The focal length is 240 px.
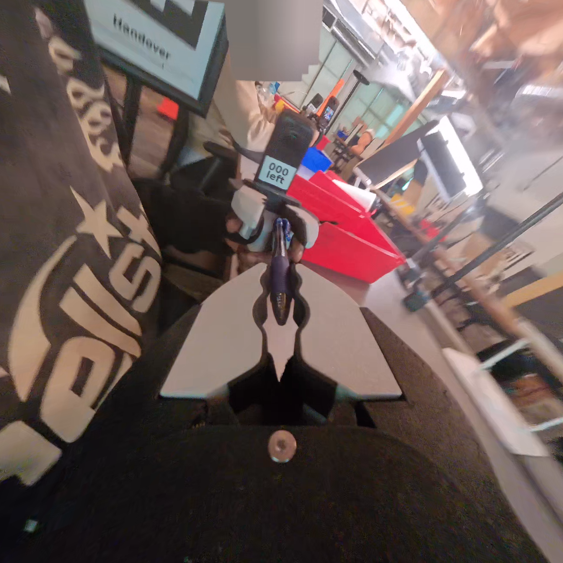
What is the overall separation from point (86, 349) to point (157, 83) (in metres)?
0.49

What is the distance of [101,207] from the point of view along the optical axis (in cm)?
21.5

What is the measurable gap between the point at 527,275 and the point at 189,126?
127.96 inches

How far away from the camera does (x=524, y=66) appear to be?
3.61 m

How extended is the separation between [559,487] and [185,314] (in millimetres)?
767

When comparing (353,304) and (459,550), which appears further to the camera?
(353,304)

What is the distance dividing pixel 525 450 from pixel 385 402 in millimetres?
683

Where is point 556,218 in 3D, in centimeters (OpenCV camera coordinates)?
(443.2, -102.0, 383.1)

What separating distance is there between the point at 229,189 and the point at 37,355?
183 mm

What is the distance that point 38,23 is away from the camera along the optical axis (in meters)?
0.18

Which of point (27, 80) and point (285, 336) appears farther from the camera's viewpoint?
point (285, 336)

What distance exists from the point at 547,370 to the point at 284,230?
1.99 meters

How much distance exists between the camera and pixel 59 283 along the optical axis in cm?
16.8

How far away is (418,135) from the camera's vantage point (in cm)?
121.9

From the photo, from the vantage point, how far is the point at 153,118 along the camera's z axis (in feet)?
7.75

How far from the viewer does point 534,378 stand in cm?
205.8

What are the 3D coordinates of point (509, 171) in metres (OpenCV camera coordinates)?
(4.400, -2.137, 4.598)

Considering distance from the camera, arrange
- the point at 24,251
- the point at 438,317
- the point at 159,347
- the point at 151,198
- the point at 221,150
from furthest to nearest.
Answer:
the point at 221,150 > the point at 438,317 > the point at 151,198 > the point at 24,251 > the point at 159,347

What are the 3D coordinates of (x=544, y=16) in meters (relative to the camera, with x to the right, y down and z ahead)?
(3.475, -3.503, 3.151)

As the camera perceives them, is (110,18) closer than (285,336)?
No

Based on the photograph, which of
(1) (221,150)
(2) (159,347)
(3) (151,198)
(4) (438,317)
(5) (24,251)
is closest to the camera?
(2) (159,347)

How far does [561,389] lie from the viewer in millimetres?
1290

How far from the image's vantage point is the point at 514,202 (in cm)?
435.9
